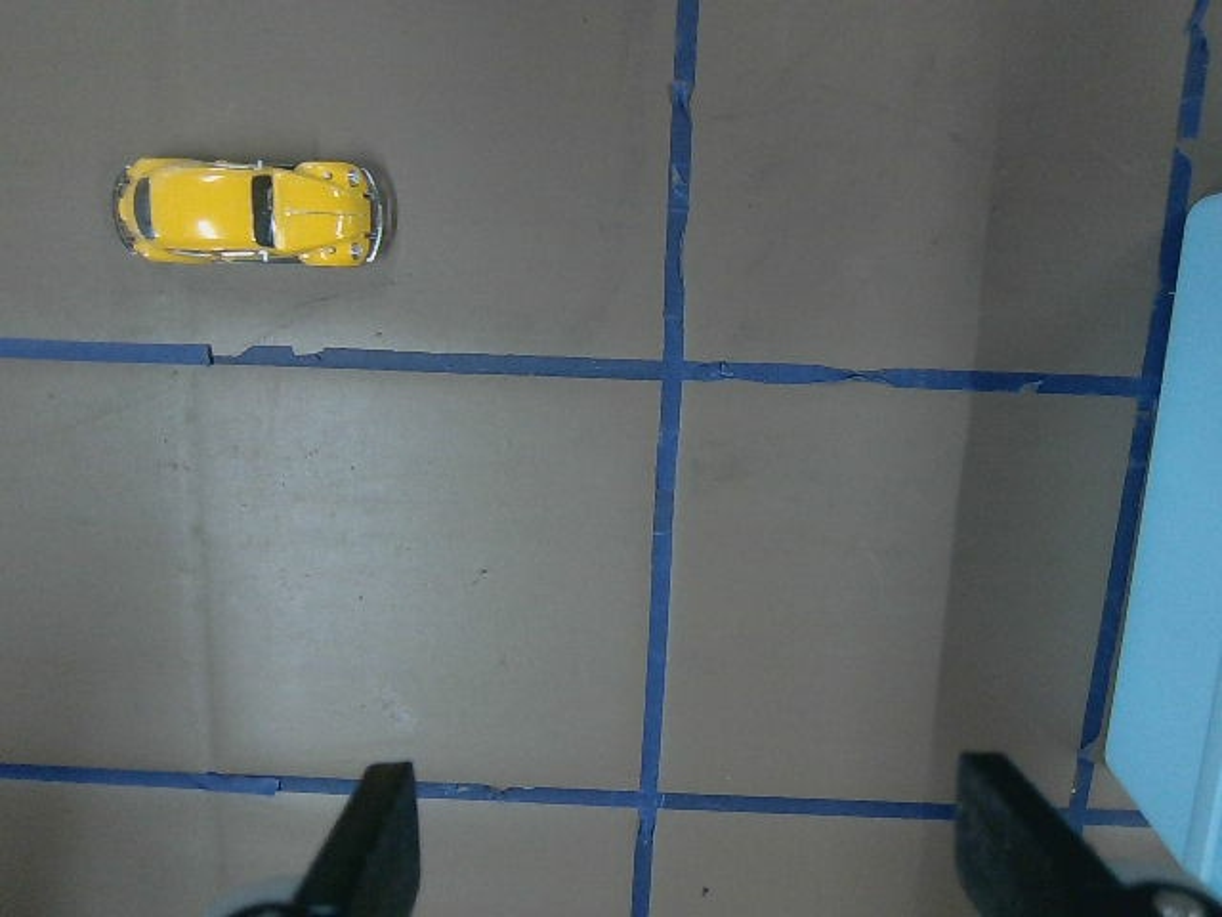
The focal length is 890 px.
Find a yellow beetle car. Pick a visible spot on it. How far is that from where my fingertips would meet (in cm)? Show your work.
Where the fingertips would meet: pixel (680, 778), depth ≈ 16.0 cm
Yellow beetle car: pixel (184, 211), depth ≈ 40.4 cm
Forward = object depth - fingertip depth = 40.4 - 16.0 = 24.4 cm
Right of the fingertips ≈ -20.8 cm
Down from the fingertips ≈ -17.0 cm
Straight-line distance = √(forward² + right² + down²) = √(24.4² + (-20.8)² + (-17.0)²) = 36.3 cm
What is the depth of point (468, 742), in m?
0.489
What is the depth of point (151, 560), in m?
0.471
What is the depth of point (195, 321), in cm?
44.5
